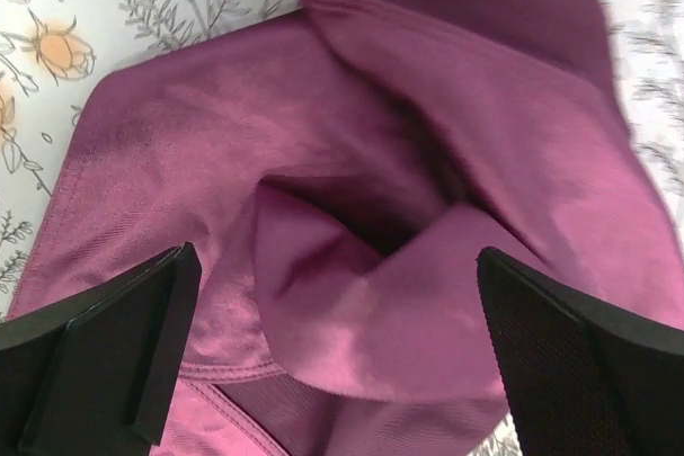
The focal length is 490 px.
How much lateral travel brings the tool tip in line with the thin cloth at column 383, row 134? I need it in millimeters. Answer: right: 19 millimeters
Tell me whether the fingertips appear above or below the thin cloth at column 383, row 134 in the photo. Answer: below
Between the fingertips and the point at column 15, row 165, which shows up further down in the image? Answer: the fingertips
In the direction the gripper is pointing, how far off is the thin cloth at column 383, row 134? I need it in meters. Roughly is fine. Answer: 0.07 meters
